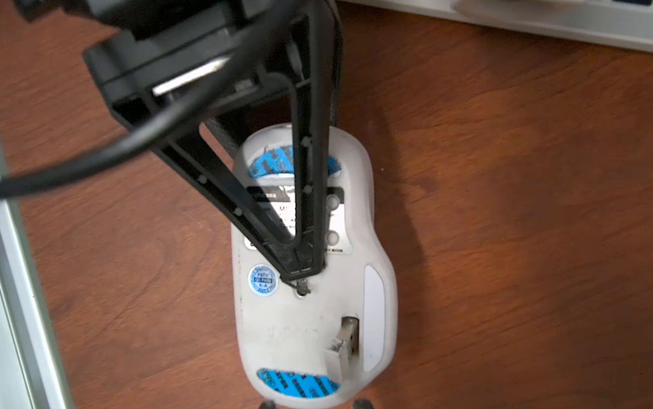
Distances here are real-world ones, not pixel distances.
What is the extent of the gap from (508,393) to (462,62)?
5.69 inches

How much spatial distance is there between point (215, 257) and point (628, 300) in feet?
0.628

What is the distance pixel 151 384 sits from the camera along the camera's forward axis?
15.9 centimetres

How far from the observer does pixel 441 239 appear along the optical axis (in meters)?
0.155

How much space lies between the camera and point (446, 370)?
0.485ft

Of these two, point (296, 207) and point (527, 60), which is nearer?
point (296, 207)

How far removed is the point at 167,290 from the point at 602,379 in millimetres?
207

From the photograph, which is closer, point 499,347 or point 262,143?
point 262,143

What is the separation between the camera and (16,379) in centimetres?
16.5

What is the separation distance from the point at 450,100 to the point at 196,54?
11.9cm

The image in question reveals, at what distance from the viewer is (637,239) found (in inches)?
5.82

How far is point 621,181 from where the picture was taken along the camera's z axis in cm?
15.1

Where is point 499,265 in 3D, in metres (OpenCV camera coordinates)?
(0.080, 0.026, 0.151)

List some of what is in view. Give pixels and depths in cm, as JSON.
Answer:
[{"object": "white mouse", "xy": [287, 322], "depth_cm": 12.4}, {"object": "round blue sticker", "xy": [263, 281], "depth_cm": 12.5}]

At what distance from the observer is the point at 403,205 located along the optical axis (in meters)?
0.158

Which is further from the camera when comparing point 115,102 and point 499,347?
point 499,347

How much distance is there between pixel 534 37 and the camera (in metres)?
0.162

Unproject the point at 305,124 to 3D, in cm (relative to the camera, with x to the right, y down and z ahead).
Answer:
(-0.6, -2.1, 9.8)
